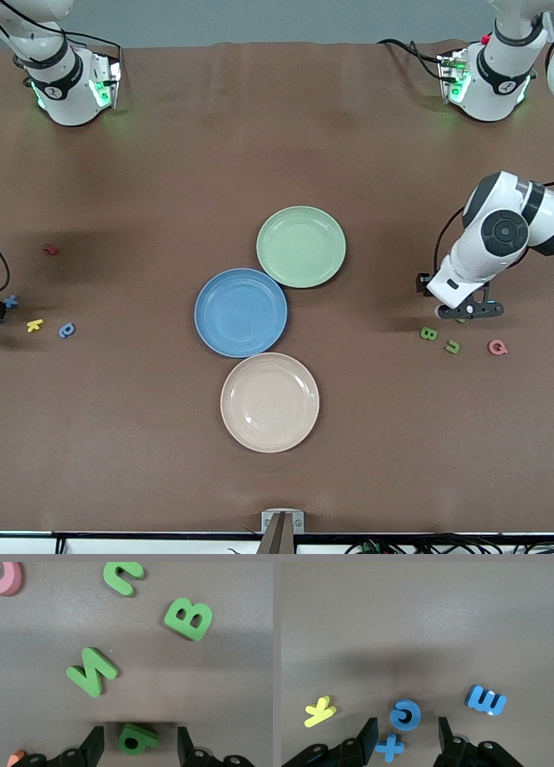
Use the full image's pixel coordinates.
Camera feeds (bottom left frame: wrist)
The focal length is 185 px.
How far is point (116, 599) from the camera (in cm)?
13.9
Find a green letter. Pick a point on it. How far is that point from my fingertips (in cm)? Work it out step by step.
Where the fingertips would meet: at (140, 741), depth ≈ 16.4 cm
Green letter: at (136, 738), depth ≈ 15.5 cm
Ahead = object depth - fingertip depth = 15.5 - 16.4 = -0.9 cm
Right of the fingertips ≈ -0.3 cm
Down from the fingertips ≈ -0.6 cm
Distance = √(ahead² + right² + down²) = √((-0.9)² + (-0.3)² + (-0.6)²) = 1.1 cm
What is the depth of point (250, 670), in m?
0.147
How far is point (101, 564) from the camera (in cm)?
13.4
